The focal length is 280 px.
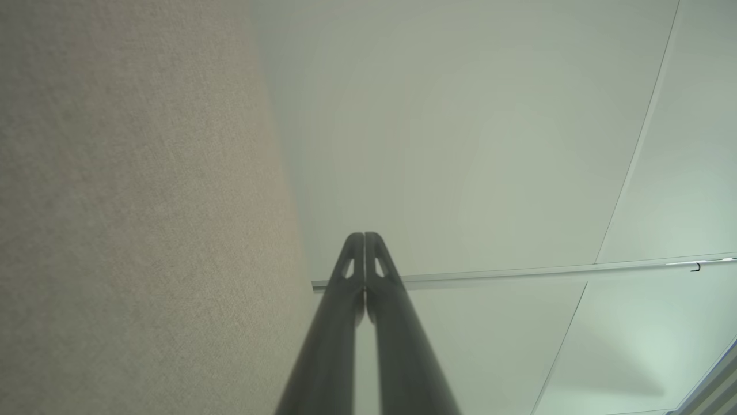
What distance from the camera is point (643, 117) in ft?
1.836

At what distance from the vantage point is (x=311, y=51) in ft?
1.736

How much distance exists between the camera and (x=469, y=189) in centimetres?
63.9

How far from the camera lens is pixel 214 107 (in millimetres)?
234

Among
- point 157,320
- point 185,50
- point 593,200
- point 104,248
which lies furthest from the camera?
point 593,200

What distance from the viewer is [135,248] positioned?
0.152 m

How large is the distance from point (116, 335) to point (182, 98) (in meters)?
0.155

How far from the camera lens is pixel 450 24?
50.1cm

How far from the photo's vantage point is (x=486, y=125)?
1.883 ft

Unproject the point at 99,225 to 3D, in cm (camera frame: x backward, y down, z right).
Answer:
(-13.3, 0.2, -13.2)

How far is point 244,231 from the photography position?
27.2 cm

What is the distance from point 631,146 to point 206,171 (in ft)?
2.602

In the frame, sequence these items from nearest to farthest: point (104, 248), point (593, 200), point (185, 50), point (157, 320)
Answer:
point (104, 248) < point (157, 320) < point (185, 50) < point (593, 200)

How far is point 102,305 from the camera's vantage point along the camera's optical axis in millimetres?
133

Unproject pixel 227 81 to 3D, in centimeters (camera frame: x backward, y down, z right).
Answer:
(-25.8, -13.0, -13.1)

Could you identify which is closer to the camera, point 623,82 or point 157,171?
point 157,171

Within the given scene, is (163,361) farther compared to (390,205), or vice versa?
(390,205)

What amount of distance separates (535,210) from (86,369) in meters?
0.746

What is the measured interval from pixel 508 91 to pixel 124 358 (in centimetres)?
66.4

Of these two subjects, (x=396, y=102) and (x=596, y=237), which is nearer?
(x=396, y=102)

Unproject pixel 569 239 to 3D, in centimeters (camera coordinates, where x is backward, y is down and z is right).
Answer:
(-67.7, 4.4, 48.8)

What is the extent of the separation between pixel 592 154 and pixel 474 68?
1.052ft

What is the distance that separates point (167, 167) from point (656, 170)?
0.893 m
